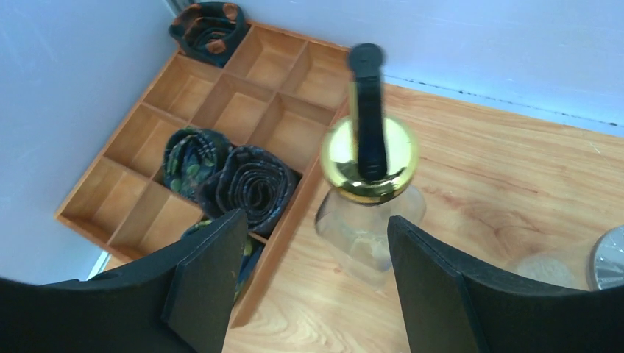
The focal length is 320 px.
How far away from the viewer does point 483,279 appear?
0.072 m

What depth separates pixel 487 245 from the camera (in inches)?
13.34

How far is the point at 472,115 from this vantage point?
1.295 ft

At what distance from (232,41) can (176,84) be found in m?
0.109

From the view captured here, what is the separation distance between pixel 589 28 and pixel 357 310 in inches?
13.82

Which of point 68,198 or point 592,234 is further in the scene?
point 68,198

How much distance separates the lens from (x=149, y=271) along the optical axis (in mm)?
77

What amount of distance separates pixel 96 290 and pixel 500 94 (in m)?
0.455

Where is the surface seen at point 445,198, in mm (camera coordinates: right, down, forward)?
(147, 21, 363)

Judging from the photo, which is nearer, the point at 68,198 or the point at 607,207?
the point at 607,207

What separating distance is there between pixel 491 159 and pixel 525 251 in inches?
4.23

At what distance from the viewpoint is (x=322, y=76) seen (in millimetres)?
443

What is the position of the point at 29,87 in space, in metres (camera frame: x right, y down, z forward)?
(-0.288, -0.092, 0.314)

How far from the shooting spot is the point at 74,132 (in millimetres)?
367

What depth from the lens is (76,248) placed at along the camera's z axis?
16.23 inches

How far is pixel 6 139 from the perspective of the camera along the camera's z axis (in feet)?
1.014

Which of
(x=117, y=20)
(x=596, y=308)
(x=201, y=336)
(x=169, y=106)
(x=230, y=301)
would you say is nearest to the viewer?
(x=596, y=308)
